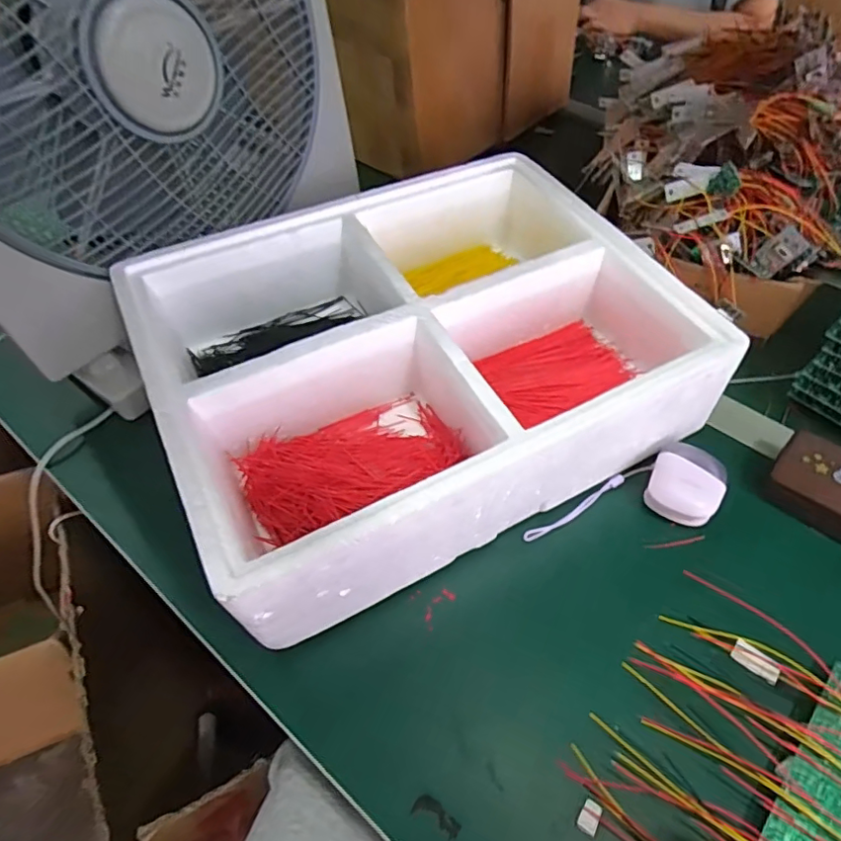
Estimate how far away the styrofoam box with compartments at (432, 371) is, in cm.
46.6
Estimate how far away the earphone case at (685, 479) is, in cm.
43.8
